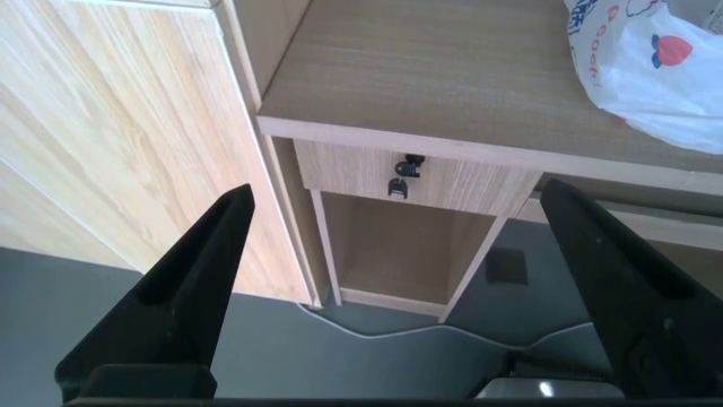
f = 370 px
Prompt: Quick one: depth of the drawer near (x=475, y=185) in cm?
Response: 42.0

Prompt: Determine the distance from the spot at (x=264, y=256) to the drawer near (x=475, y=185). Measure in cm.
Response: 42.4

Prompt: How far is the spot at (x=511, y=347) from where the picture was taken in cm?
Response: 87.4

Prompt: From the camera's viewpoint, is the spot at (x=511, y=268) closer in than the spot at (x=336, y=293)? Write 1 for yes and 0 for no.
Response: 0

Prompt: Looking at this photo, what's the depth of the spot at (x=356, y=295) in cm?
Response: 85.6

